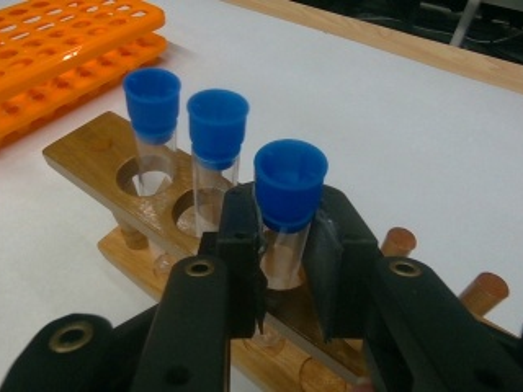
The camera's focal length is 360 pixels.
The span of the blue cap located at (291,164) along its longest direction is 2 cm.
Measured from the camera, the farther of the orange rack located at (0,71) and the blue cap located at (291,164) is the orange rack.
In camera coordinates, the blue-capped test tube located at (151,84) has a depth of 11 cm.
